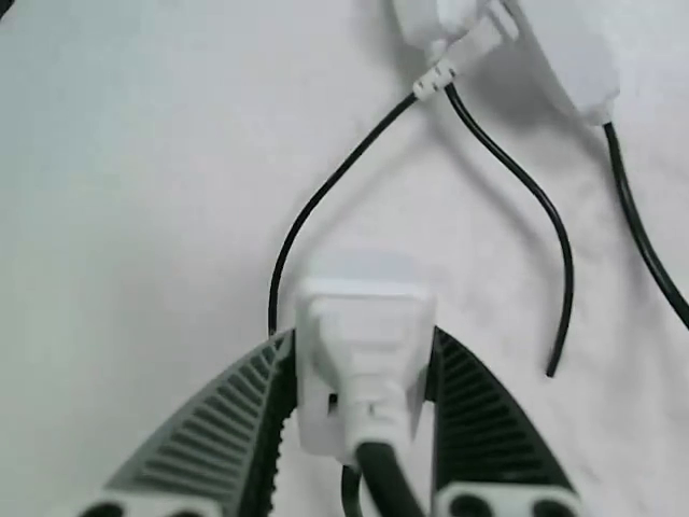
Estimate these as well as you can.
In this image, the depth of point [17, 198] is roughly 281 mm.
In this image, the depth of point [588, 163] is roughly 191 mm.
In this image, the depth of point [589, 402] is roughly 192 mm.
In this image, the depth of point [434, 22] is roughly 185 mm.
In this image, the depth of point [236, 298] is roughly 239 mm.
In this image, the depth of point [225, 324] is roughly 242 mm.
